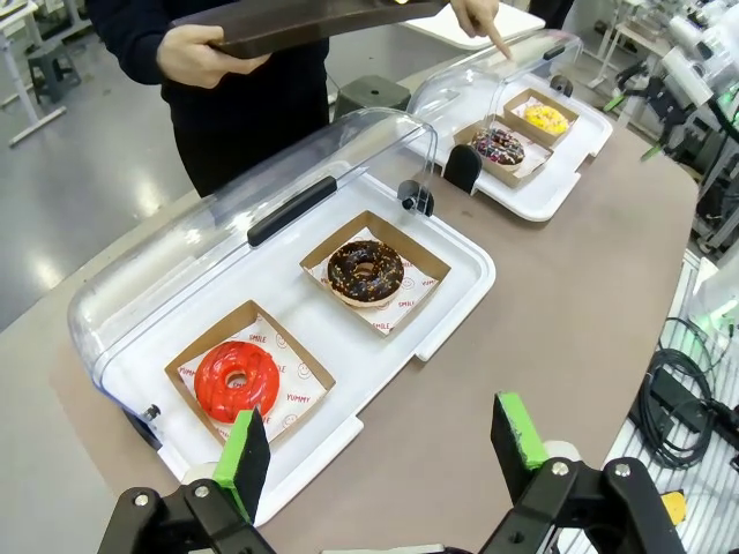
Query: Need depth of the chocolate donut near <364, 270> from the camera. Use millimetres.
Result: 503 mm
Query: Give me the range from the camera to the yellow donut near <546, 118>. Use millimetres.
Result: 736 mm
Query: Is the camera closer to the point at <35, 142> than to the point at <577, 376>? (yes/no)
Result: no
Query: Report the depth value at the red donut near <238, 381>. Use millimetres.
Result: 418 mm
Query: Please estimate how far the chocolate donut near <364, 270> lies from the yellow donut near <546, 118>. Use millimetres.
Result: 530 mm
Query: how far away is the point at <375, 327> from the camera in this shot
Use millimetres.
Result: 469 mm
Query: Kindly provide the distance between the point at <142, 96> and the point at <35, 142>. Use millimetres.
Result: 801 mm
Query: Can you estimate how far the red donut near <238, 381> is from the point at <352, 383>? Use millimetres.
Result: 124 mm
